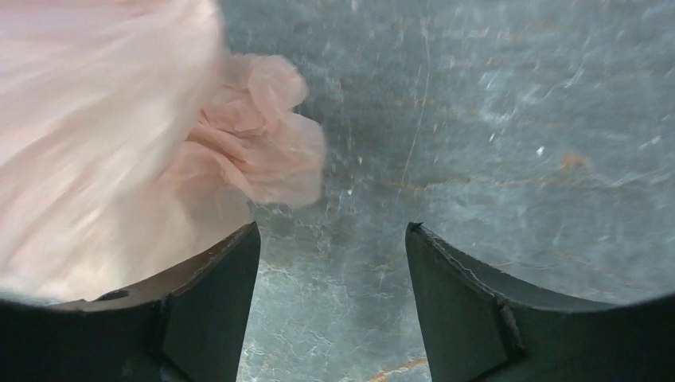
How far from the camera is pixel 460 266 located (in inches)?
3.84

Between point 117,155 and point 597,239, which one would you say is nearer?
point 597,239

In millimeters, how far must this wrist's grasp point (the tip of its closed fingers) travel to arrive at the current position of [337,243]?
96

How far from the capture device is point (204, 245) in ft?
0.83

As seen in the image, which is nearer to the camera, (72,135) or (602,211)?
(602,211)

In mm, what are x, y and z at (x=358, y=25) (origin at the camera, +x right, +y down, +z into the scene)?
(17, -126, 259)

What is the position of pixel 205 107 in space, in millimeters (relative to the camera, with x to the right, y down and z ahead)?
(-95, -61, 250)

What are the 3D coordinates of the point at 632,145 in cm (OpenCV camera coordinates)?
(19.8, -3.1, 22.7)

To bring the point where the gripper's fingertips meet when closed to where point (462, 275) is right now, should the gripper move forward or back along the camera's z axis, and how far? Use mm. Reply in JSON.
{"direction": "back", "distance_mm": 61}

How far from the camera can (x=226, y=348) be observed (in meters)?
0.11

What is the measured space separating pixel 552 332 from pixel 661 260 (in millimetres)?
245

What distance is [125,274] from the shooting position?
0.25m

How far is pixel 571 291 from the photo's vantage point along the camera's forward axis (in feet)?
0.73

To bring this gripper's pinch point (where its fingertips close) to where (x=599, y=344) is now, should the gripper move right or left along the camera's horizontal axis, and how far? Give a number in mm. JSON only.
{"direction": "right", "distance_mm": 37}

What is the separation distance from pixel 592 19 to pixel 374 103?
16.2 cm

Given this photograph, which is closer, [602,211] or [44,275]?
[602,211]

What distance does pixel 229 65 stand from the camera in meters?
0.25

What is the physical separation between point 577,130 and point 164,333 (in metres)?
0.27

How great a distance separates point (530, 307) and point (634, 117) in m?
0.25

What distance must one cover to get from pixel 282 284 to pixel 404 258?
3.46 inches

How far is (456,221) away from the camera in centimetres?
23.6

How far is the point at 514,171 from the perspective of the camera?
23.4cm

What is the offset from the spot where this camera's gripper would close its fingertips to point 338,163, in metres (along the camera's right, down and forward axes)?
(0.004, -0.037, 0.100)

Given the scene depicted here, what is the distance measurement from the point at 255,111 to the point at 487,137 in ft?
0.54

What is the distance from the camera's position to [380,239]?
24.0cm
